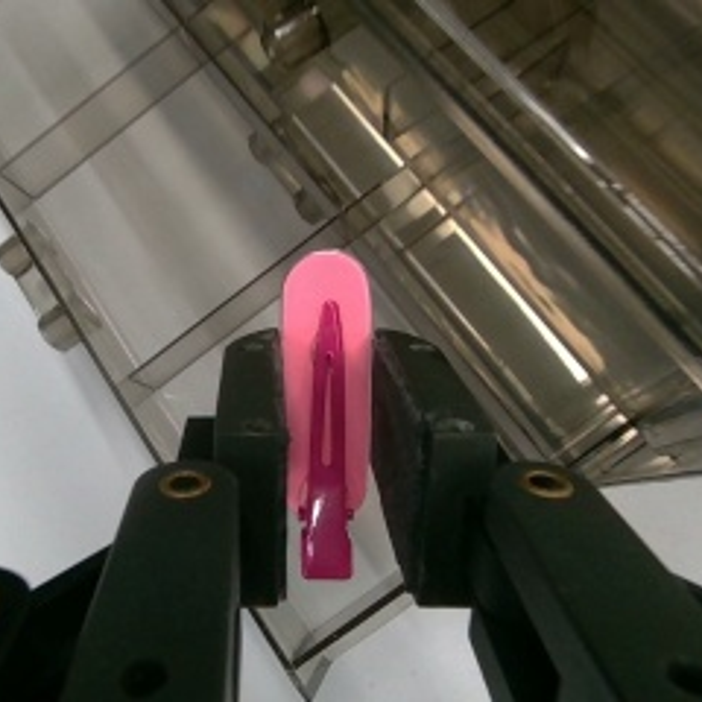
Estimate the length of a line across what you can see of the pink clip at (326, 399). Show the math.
Physical size ≈ 4.6 cm
Opposite edges: (326, 253), (326, 577)
Apparent size = 577 - 253 = 324 px
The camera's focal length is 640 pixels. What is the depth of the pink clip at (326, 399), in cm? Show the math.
Depth = focal length × physical size / apparent size = 640 × 4.6 / 324 = 9.1 cm
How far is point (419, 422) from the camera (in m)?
0.07
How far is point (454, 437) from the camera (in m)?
0.07
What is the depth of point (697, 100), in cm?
19.8
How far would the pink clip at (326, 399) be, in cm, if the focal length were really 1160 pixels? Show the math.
Depth = focal length × physical size / apparent size = 1160 × 4.6 / 324 = 16.5 cm
